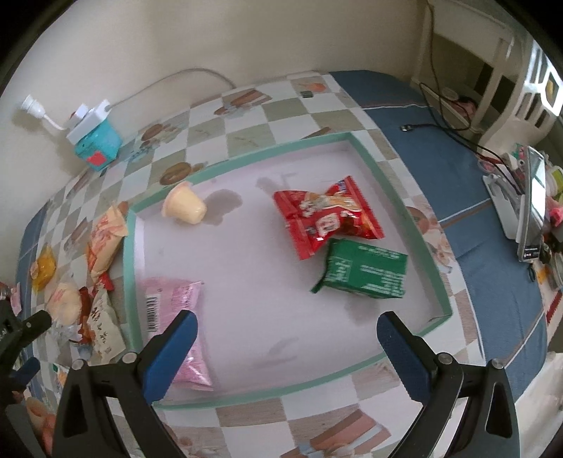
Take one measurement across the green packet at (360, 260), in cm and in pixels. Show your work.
Actual span ≈ 4.3 cm
Edges: (357, 293), (362, 242)
Apparent span = √((362 - 357)² + (293 - 242)²) = 51 px
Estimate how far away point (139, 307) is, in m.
0.19
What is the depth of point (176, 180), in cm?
26.3
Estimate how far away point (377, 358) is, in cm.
15.7
